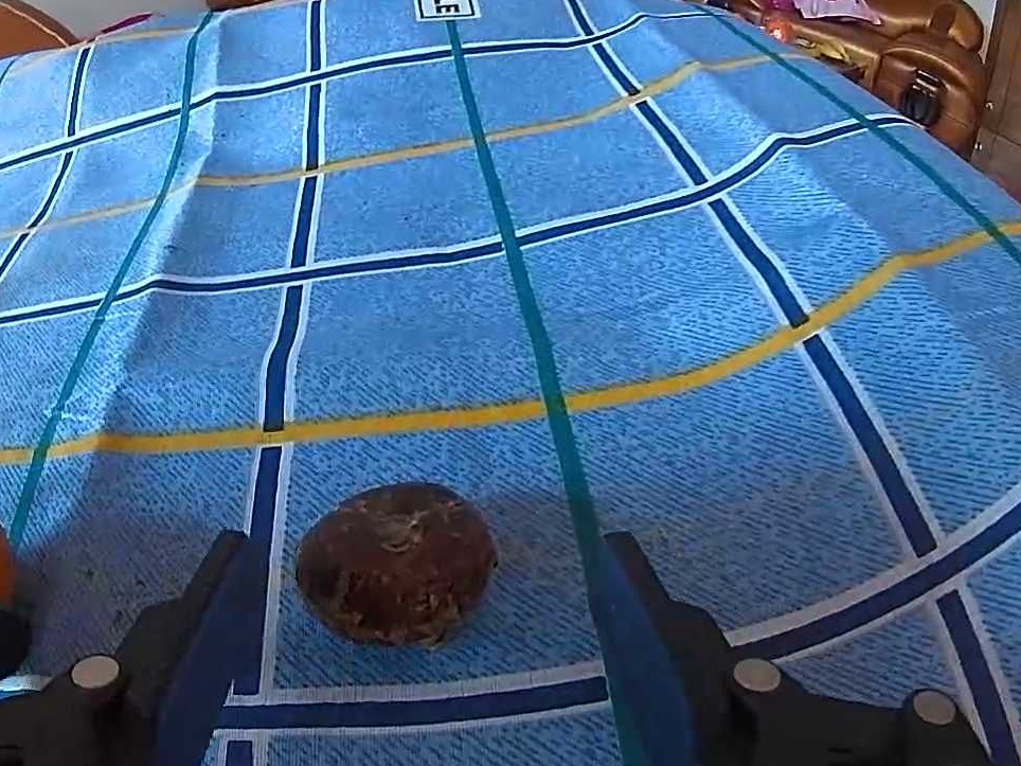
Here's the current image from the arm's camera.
grip width for the round brown fruit at (398,565):
1.5 inches
camera-to-round brown fruit at (398,565) distance:
4.5 inches
